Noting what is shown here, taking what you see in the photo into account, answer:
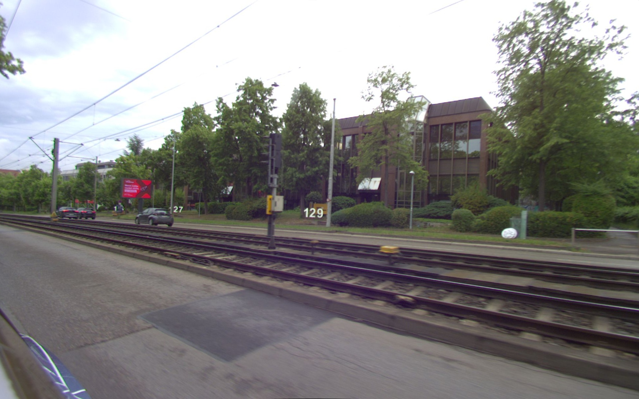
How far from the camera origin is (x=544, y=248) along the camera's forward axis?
14.5 meters

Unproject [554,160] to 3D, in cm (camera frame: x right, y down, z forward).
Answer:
(1471, -226, 2035)

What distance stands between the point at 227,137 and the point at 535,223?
96.1 ft

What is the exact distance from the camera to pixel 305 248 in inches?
436

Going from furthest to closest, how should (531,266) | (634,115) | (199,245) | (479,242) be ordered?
(634,115), (479,242), (199,245), (531,266)

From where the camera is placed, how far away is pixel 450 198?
100 feet

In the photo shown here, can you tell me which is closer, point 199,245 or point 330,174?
point 199,245

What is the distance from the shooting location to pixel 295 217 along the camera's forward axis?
3445 centimetres

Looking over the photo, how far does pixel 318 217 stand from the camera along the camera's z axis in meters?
31.8

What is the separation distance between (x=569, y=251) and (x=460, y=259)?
8.07 m

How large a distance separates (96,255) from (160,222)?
16.9 m

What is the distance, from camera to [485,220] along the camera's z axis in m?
21.4

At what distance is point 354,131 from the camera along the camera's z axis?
37.0 m

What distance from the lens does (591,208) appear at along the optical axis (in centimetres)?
1779

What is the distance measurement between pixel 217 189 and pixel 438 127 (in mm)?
29770

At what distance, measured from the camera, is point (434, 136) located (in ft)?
103

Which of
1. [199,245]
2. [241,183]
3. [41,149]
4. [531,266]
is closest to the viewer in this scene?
[531,266]

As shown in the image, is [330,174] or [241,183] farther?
[241,183]

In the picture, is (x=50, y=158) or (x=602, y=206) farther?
(x=50, y=158)

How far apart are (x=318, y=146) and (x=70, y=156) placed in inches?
896

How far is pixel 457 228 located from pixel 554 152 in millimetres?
7240

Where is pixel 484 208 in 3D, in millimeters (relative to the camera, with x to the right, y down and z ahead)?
(12951, 767, 25298)

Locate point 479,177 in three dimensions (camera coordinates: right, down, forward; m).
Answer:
(14.32, -1.74, 28.87)
